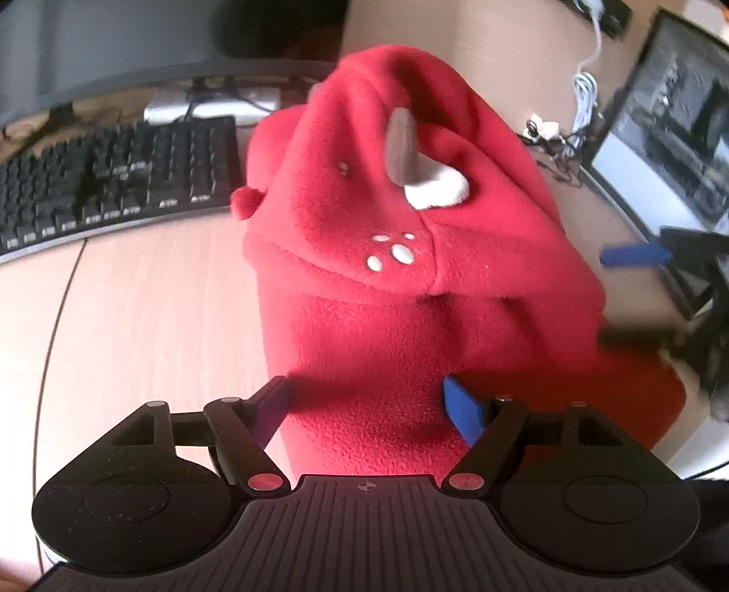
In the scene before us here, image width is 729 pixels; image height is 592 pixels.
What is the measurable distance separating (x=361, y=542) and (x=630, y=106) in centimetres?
71.2

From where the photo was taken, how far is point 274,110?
1.204ft

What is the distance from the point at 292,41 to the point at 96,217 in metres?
0.238

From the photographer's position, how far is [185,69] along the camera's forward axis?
0.243m

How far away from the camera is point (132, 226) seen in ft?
0.769

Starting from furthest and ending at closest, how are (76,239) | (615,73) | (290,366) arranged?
(615,73)
(76,239)
(290,366)

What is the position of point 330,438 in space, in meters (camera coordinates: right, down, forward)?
(-0.015, 0.055, 0.139)

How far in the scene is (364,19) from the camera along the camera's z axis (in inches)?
13.23

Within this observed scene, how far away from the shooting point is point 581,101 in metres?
0.464

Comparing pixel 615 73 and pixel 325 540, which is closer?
pixel 325 540

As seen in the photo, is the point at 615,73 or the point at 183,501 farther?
the point at 615,73

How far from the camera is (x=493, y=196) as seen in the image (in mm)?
176

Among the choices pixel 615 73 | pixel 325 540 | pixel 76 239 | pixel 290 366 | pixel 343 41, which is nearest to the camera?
pixel 325 540

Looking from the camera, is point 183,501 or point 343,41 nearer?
point 183,501

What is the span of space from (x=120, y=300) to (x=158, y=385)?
0.075m

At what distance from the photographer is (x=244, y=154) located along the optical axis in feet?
1.064

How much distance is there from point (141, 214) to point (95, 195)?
0.172 feet

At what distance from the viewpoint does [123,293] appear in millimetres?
202

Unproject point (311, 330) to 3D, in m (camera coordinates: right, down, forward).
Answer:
(-0.025, 0.010, 0.160)

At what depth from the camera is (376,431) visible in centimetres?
14.1

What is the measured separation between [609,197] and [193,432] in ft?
2.180

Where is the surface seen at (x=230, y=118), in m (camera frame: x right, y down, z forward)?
(-0.137, -0.192, 0.296)

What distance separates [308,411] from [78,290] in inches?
8.01
